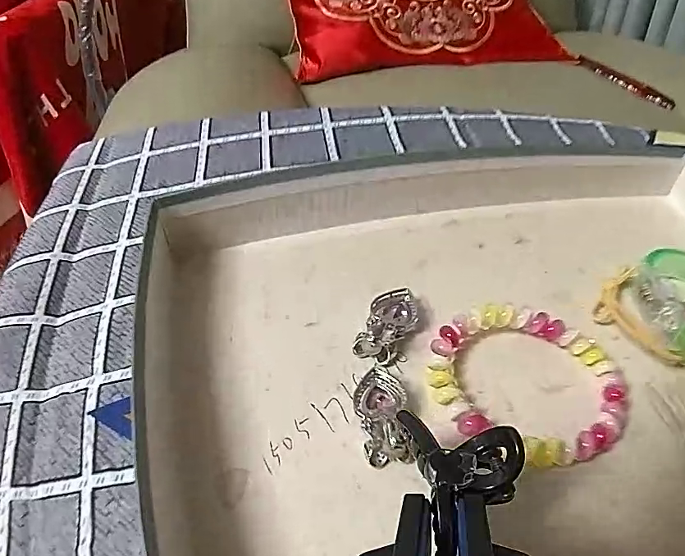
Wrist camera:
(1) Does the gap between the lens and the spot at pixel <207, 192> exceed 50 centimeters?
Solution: No
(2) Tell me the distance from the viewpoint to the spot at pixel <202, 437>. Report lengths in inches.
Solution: Somewhere near 6.3 inches.
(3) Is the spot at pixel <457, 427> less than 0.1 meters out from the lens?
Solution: No
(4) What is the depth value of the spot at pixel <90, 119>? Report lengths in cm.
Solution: 62.8 centimeters.
